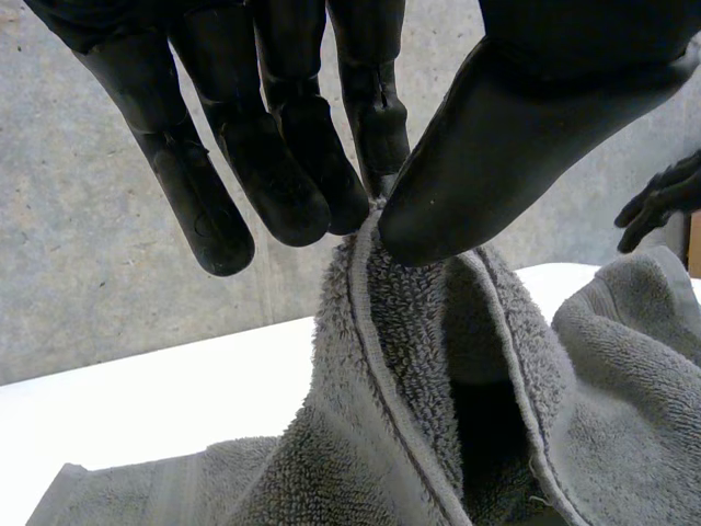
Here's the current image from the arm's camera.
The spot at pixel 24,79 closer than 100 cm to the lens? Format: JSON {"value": true}
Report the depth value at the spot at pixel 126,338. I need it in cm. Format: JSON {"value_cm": 55.7}
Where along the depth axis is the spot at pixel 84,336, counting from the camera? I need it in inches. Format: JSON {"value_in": 21.0}
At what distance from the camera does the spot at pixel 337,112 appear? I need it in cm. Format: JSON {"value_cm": 66.1}
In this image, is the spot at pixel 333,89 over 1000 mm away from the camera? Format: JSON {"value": false}
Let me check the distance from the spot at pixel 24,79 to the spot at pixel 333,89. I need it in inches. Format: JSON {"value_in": 15.2}
